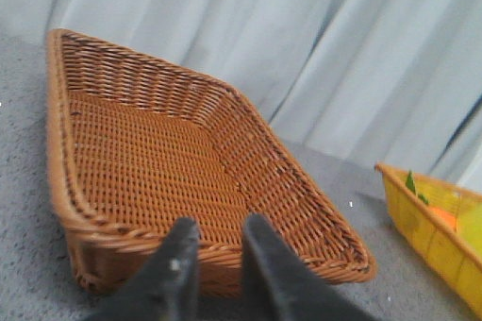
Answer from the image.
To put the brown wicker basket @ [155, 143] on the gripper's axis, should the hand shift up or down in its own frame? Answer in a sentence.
In the gripper frame, pointing straight at the brown wicker basket @ [155, 143] requires the gripper to move down.
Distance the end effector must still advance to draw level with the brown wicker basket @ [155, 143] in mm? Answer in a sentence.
Along the tool axis, the brown wicker basket @ [155, 143] sits beyond the tool tip by 353 millimeters.
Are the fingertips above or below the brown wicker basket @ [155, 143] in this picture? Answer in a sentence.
The fingertips appear below the brown wicker basket @ [155, 143] in the picture.
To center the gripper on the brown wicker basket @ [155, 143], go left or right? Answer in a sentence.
To grasp the brown wicker basket @ [155, 143], the jaws have to slide left.
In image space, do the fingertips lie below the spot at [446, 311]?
No.
